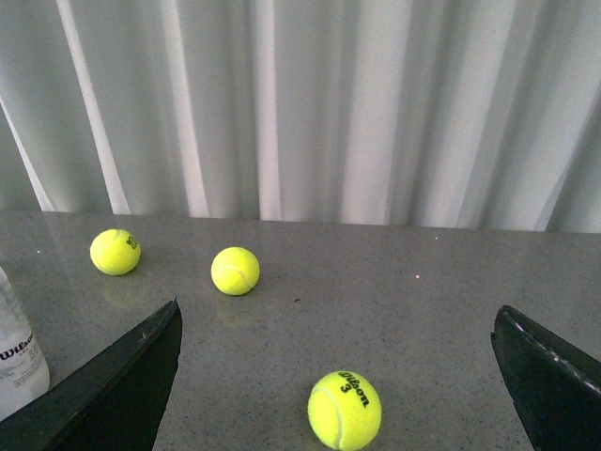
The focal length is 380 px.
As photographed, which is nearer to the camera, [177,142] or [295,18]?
[295,18]

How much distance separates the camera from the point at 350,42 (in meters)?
0.577

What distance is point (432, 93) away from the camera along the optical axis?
62.5cm

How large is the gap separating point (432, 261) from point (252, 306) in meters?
0.309

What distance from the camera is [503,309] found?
9.6 centimetres

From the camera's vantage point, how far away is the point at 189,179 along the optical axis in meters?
0.706

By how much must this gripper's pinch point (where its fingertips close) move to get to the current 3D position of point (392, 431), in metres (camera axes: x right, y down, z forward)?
(0.081, 0.174, 0.261)

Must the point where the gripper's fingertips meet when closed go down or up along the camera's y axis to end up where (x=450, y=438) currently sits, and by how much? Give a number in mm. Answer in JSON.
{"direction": "down", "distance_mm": 178}

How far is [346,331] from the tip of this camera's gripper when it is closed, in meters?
0.396

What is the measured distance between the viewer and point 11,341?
1.062 ft

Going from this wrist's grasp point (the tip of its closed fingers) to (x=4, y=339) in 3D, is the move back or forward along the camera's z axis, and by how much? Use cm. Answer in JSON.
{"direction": "forward", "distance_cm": 21.7}

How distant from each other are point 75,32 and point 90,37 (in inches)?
0.78

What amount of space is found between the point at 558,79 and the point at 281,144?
45.9 centimetres

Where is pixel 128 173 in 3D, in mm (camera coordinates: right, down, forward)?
(-325, -107, 700)

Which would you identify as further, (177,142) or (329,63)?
(177,142)

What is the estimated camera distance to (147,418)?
0.083 metres

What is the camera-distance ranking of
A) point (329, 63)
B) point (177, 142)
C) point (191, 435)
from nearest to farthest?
point (191, 435) < point (329, 63) < point (177, 142)

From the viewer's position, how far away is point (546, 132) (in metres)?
0.635

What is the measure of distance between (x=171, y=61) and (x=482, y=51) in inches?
19.04

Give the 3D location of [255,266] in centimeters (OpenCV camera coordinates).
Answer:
(-6.4, 5.2, 53.4)

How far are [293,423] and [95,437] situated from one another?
0.340 metres

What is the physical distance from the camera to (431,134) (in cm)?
66.2

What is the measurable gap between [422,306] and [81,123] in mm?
655

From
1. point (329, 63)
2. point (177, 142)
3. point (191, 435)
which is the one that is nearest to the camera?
point (191, 435)

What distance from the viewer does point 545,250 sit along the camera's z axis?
0.660m

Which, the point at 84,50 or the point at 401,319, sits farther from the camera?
the point at 84,50

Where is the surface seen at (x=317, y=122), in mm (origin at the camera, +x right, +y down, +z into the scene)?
(29, -186, 647)
